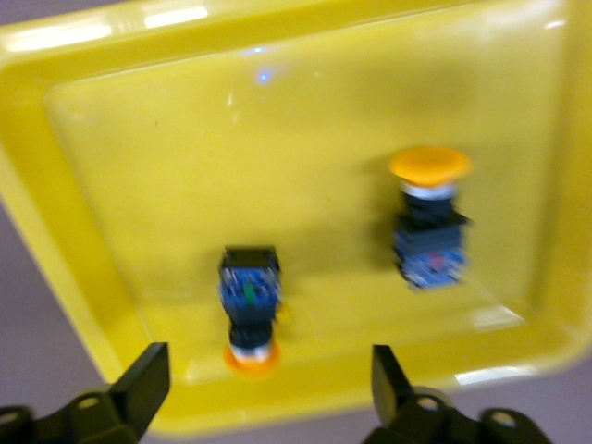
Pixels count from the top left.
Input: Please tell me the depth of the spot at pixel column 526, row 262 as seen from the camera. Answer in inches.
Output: 9.9 in.
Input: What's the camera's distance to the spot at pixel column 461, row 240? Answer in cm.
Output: 20.6 cm.
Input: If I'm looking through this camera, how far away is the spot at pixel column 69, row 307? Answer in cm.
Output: 20.3 cm.
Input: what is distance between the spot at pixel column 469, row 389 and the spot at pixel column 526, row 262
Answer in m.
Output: 0.123 m.
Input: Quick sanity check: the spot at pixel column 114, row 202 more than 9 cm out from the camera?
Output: Yep.
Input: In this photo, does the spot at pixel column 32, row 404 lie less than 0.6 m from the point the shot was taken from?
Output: Yep.
